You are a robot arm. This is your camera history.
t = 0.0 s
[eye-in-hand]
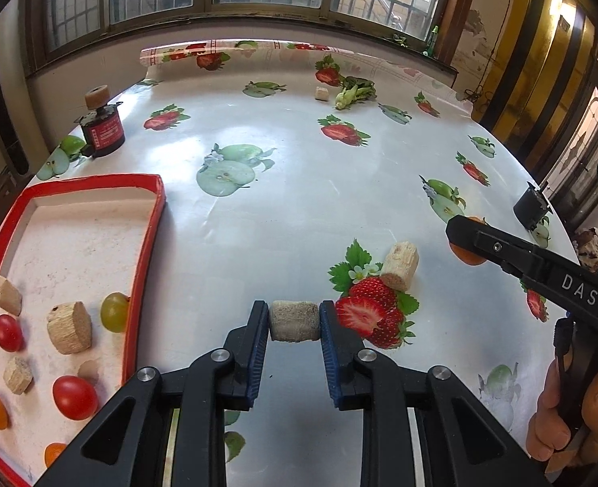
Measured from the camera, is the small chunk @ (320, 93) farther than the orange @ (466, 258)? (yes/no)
Yes

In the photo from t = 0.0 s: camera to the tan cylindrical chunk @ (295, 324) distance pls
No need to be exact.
0.11 meters

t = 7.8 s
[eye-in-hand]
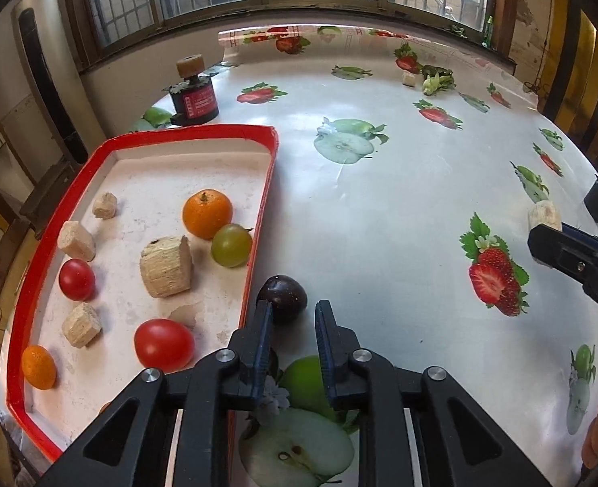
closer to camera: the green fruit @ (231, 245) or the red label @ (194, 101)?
The green fruit

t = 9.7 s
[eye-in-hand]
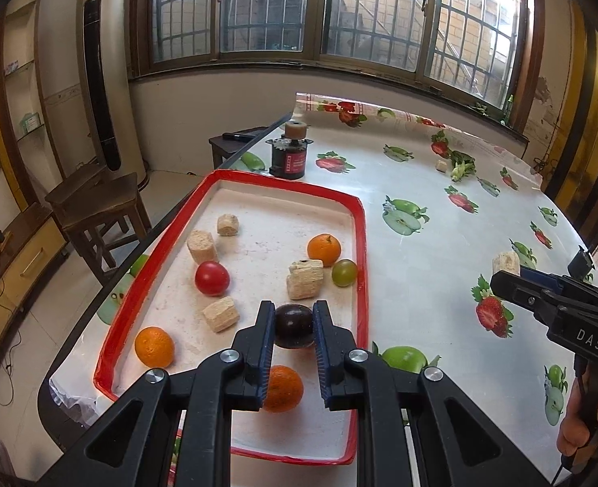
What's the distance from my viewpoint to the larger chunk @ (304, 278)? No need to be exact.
0.22 meters

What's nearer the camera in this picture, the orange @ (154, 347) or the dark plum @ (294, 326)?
The dark plum

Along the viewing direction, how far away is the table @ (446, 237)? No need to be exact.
0.32 meters

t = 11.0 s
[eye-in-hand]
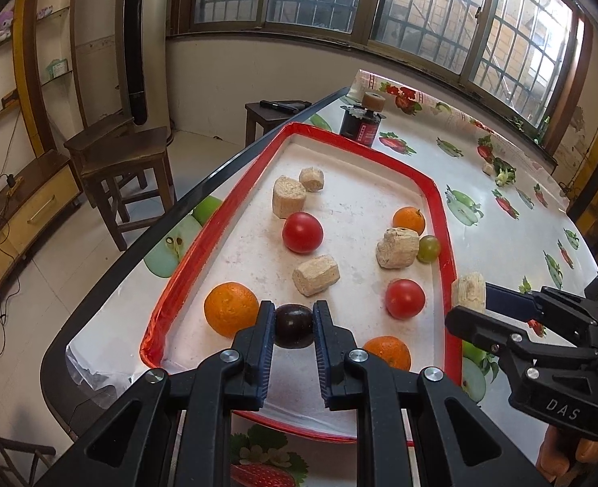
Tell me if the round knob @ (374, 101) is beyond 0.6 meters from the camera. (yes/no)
No

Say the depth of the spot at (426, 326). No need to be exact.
0.18 meters

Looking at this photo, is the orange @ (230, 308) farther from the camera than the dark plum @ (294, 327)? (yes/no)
Yes

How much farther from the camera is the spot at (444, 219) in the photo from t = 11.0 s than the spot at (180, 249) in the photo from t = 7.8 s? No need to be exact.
0.11 meters

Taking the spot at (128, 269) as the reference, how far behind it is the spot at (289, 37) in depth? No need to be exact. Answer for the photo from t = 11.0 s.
0.91 meters

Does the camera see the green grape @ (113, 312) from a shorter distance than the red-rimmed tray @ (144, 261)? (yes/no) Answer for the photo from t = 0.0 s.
Yes

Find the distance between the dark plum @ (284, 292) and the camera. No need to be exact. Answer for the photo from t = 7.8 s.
0.13 meters

